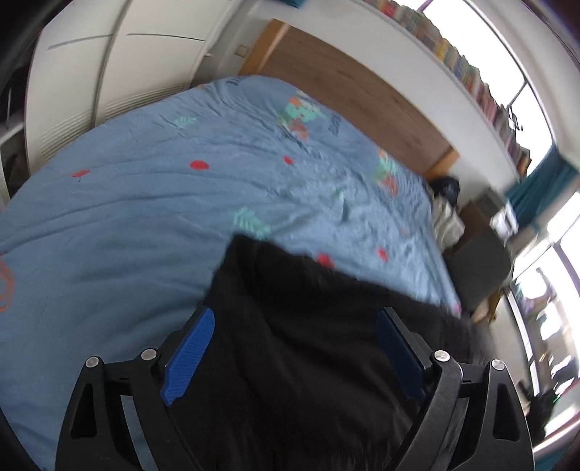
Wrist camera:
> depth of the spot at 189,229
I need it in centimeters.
That's 33 cm.
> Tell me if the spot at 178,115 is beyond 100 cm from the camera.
no
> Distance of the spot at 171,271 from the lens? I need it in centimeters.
About 27 cm.
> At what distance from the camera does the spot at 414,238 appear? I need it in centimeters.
Somewhere near 87 cm.
